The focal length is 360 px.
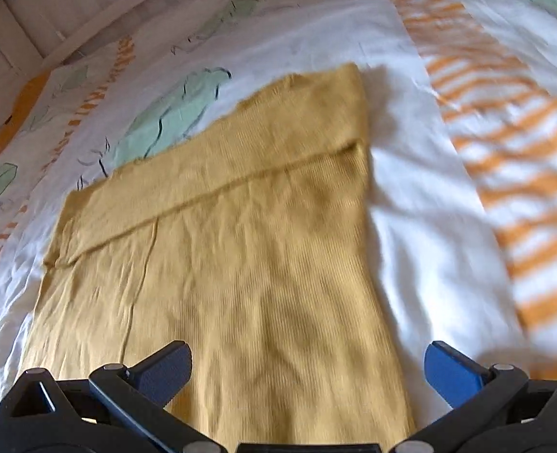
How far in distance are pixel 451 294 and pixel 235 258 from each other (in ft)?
0.45

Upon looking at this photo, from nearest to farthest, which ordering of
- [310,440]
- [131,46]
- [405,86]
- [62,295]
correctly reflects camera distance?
[310,440]
[405,86]
[62,295]
[131,46]

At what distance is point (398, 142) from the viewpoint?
25.0 cm

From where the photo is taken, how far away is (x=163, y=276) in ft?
0.85

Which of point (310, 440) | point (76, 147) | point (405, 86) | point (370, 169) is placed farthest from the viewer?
point (76, 147)

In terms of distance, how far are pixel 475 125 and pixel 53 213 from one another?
57.2cm

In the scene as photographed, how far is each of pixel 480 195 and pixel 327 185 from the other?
103mm

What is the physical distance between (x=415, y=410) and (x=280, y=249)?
12.6 cm

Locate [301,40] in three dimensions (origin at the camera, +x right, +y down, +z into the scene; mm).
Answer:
(27, -270, 472)

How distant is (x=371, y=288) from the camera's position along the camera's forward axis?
17.8 centimetres

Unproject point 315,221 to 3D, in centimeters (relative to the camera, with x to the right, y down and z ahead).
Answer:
(2.3, -0.3, 22.7)

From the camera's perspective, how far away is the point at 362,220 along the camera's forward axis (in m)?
0.21

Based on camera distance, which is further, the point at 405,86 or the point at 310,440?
the point at 405,86

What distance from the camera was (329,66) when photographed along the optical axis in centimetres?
38.0

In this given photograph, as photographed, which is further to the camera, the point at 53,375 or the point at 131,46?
the point at 131,46

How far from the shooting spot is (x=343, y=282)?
18.8 centimetres

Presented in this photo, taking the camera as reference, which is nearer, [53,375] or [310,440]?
[310,440]

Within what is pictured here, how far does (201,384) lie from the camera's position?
0.18m

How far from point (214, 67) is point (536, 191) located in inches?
20.95

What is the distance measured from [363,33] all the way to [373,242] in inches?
13.17

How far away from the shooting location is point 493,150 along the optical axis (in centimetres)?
20.1

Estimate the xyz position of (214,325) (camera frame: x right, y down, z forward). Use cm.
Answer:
(-3.9, 5.8, 20.7)

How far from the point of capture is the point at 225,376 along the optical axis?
0.591 feet
